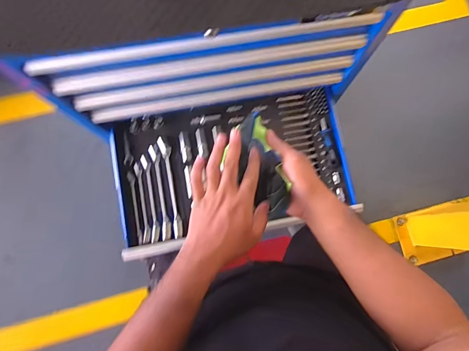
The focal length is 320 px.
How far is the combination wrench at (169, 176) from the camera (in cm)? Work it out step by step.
Opposite edges: (161, 136), (180, 237)
Physical span parallel to the image plane ≈ 26.7 cm
Span in the image = √((180 − 161)² + (237 − 136)²) = 103 px
Distance = focal length × physical span ÷ span in the image = 320 × 26.7 ÷ 103 = 83.0 cm
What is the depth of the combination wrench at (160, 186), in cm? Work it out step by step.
Opposite edges: (152, 145), (167, 239)
Physical span parallel to the image plane ≈ 24.6 cm
Span in the image = √((167 − 152)² + (239 − 145)²) = 95 px
Distance = focal length × physical span ÷ span in the image = 320 × 24.6 ÷ 95 = 82.9 cm
